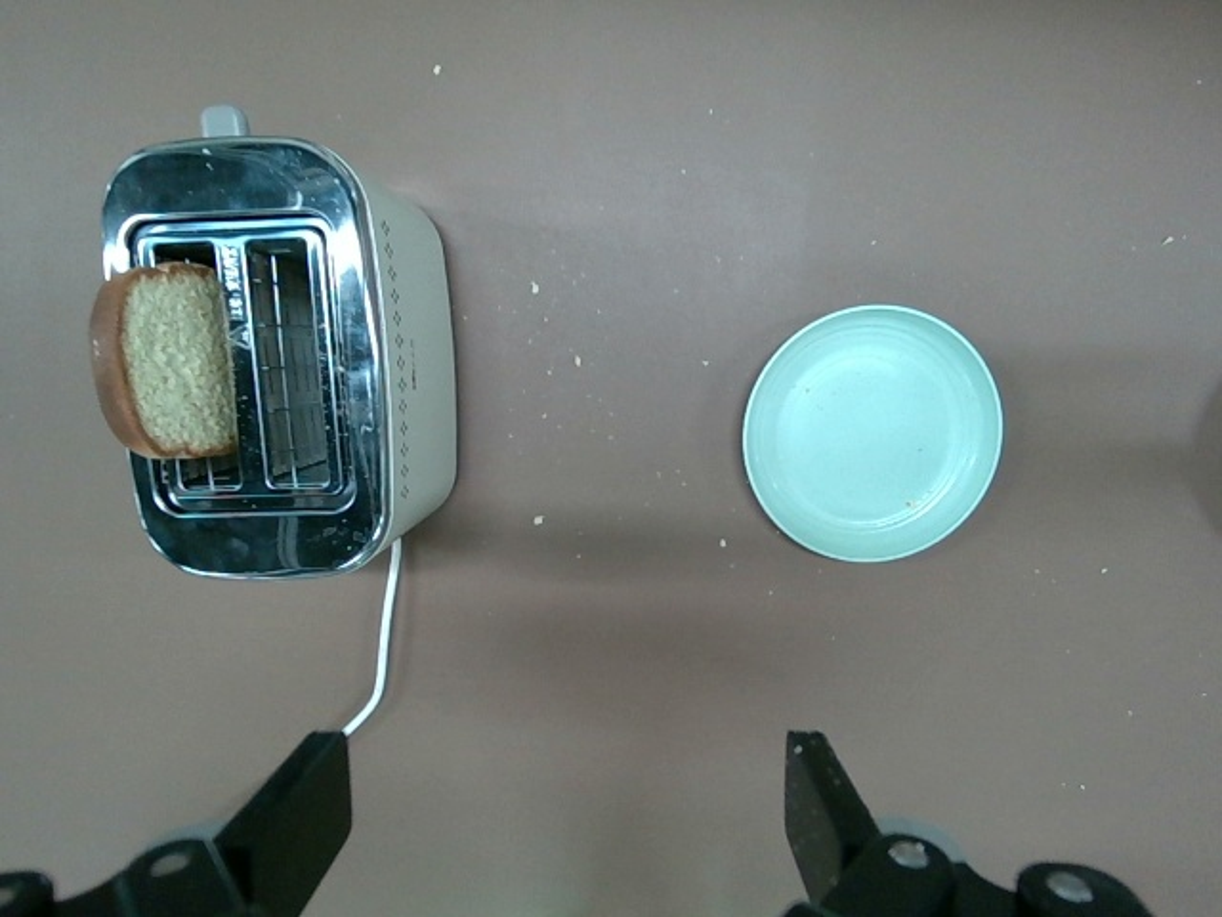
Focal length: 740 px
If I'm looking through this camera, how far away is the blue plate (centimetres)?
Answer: 57.9
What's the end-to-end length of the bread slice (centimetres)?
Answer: 9.9
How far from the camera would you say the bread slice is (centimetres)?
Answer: 38.4
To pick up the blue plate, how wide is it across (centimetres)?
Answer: 19.7
